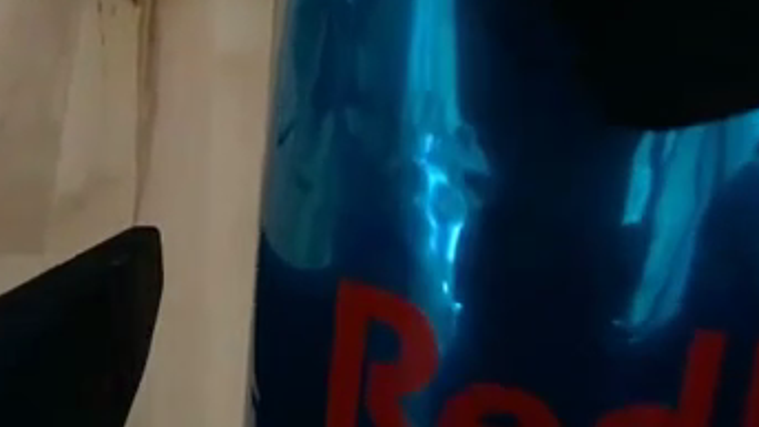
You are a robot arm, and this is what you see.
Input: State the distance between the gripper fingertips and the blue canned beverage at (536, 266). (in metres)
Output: 0.059
